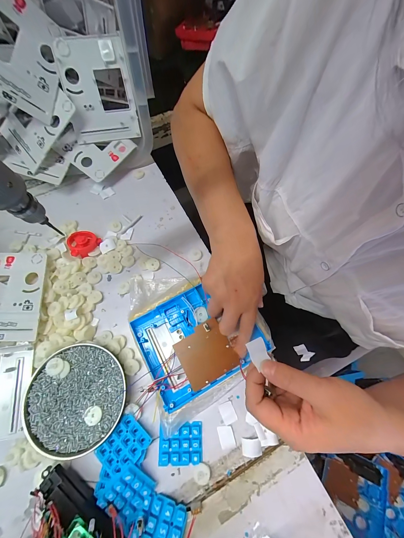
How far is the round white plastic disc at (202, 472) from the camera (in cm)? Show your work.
Opposite edges: (202, 462), (202, 486)
Actual size ≈ 3.2 cm
Size in the image = 486 - 462 = 24 px
Focal length ≈ 210 px
Distance = focal length × actual size / size in the image = 210 × 3.2 / 24 = 28.0 cm
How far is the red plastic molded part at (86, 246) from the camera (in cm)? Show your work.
Opposite edges: (66, 240), (102, 240)
Actual size ≈ 6.4 cm
Size in the image = 102 - 66 = 36 px
Distance = focal length × actual size / size in the image = 210 × 6.4 / 36 = 37.3 cm
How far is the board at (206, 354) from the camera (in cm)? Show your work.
Opposite edges: (182, 368), (228, 340)
Actual size ≈ 7.6 cm
Size in the image = √((228 - 182)² + (368 - 340)²) = 54 px
Distance = focal length × actual size / size in the image = 210 × 7.6 / 54 = 29.6 cm
